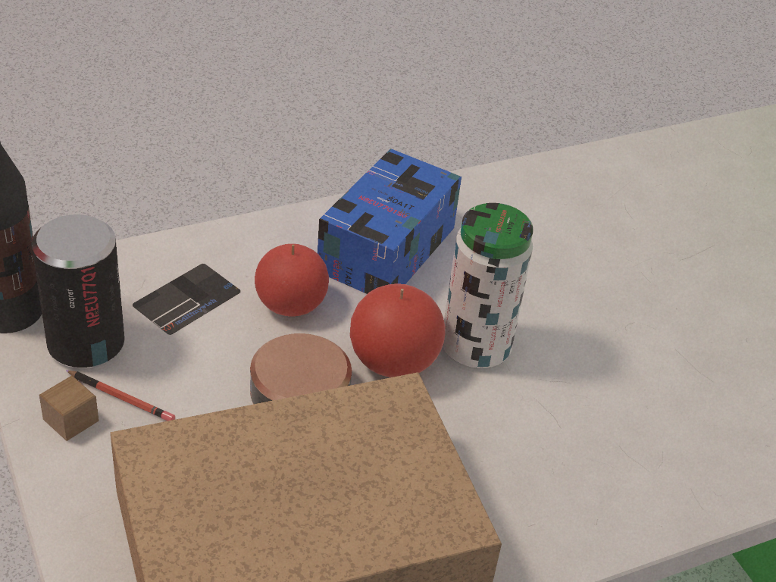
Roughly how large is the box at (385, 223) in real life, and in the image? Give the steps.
Real span ~ 14.9 cm
Edge pixels: (337, 280), (435, 166)
Span in pixels = sqrt((435 - 337)**2 + (280 - 166)**2) = 150 px
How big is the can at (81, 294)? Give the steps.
Real span ~ 13.2 cm
Edge pixels: (70, 215), (91, 367)
Span in pixels = sqrt((91 - 70)**2 + (367 - 215)**2) = 153 px
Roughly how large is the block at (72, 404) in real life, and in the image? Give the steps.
Real span ~ 4.5 cm
Edge pixels: (46, 421), (92, 393)
Span in pixels = sqrt((92 - 46)**2 + (421 - 393)**2) = 54 px
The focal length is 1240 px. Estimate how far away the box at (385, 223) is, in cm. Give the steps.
Distance from the camera = focal length * real span / span in pixels = 1240 * 14.9 / 150 = 123.2 cm
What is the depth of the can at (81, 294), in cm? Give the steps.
Distance from the camera = focal length * real span / span in pixels = 1240 * 13.2 / 153 = 107.0 cm
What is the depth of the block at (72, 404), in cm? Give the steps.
Distance from the camera = focal length * real span / span in pixels = 1240 * 4.5 / 54 = 103.3 cm
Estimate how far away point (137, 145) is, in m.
2.465
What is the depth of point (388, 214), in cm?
114.1
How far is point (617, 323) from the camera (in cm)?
115.3
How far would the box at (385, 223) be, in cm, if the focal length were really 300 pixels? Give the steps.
Distance from the camera = focal length * real span / span in pixels = 300 * 14.9 / 150 = 29.8 cm
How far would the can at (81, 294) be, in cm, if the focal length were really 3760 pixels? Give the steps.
Distance from the camera = focal length * real span / span in pixels = 3760 * 13.2 / 153 = 324.4 cm
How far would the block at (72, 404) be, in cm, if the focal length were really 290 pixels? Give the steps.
Distance from the camera = focal length * real span / span in pixels = 290 * 4.5 / 54 = 24.2 cm
